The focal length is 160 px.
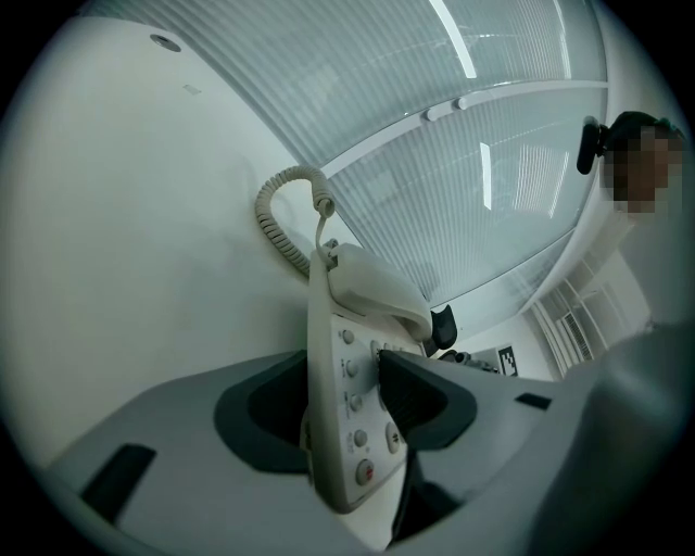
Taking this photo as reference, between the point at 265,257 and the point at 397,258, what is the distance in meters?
0.605

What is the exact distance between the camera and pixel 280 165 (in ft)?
0.789

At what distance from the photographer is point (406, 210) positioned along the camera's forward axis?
506 millimetres

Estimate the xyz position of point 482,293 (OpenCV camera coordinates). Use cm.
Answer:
(103.2, 12.2, 106.2)

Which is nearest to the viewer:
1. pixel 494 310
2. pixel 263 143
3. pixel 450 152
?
pixel 263 143

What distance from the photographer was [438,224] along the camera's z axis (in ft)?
1.850

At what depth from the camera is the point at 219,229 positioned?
117 mm

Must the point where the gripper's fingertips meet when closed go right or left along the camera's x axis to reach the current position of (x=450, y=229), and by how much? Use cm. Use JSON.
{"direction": "right", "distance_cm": 39.9}

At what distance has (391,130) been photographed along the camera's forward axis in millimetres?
311

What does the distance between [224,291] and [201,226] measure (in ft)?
0.191

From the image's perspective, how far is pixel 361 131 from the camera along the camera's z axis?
1.036 feet

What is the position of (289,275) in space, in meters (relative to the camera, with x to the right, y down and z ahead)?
(-0.065, -0.003, 0.173)

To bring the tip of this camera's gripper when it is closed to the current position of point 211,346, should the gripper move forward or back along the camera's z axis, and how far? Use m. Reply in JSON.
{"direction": "back", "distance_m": 0.027}

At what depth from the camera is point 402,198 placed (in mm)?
472

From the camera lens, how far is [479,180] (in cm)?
43.3

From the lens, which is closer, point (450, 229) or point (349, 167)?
point (349, 167)

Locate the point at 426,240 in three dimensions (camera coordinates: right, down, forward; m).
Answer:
(0.311, -0.152, 0.620)

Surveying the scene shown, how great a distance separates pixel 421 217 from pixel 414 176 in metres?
0.158

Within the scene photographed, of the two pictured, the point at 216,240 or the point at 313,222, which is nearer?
the point at 216,240

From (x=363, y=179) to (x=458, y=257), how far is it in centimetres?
61.7

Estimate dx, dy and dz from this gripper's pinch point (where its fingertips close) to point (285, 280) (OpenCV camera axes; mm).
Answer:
(-75, -51, 54)

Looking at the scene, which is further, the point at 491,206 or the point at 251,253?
the point at 491,206

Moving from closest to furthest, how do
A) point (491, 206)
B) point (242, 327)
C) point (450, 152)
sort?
point (242, 327)
point (450, 152)
point (491, 206)

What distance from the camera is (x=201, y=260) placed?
0.096m

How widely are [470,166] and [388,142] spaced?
0.300 metres

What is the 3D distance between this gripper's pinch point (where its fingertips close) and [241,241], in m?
0.140

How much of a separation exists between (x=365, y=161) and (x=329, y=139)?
0.107 meters
